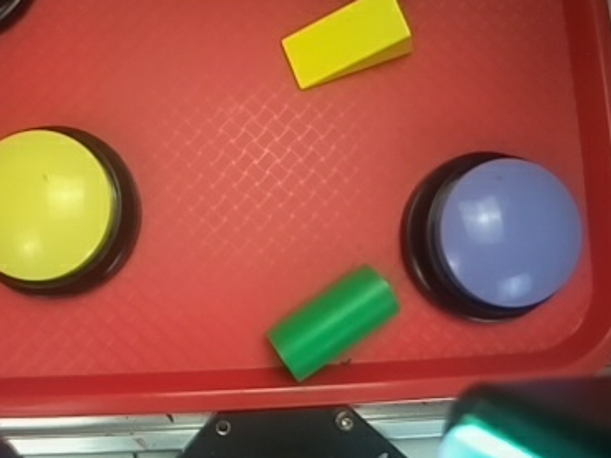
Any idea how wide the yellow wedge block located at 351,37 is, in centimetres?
Around 3.1 centimetres
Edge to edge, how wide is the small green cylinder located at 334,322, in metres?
Around 0.029 metres
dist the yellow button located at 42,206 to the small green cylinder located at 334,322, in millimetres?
Around 143 millimetres
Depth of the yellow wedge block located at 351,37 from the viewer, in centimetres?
Around 26.9 centimetres
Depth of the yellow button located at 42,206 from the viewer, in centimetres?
Around 24.4 centimetres
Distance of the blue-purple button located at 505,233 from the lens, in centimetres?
Around 24.4 centimetres
